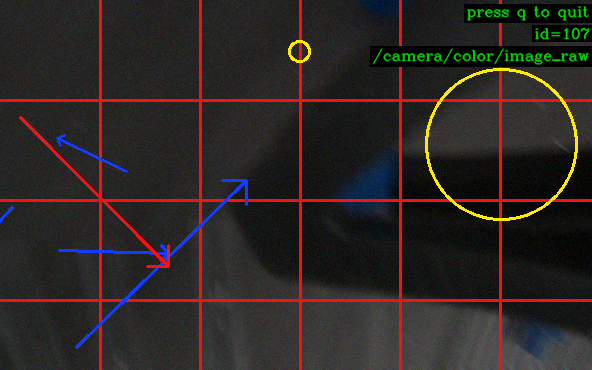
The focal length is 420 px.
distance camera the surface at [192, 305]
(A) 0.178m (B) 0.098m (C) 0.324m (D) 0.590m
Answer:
(A)
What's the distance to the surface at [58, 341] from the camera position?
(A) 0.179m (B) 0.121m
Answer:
(A)
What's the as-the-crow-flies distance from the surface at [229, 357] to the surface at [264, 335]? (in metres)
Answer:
0.017m
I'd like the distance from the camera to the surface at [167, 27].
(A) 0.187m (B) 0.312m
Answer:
(A)
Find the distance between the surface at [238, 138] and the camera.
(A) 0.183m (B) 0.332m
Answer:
(A)
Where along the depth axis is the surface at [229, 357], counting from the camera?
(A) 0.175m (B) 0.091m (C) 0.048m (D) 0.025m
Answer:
(A)
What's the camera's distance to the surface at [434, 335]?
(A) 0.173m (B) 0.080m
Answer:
(A)
